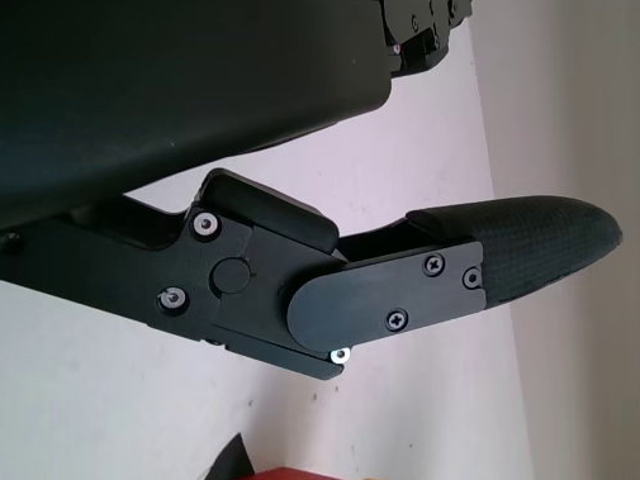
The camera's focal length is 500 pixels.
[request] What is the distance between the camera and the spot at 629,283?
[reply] 49.4 centimeters
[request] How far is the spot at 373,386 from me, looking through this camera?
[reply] 30.7 centimeters
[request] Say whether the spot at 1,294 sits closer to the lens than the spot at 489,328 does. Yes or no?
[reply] Yes
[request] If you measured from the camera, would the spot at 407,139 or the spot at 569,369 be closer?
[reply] The spot at 407,139
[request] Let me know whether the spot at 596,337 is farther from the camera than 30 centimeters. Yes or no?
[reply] Yes
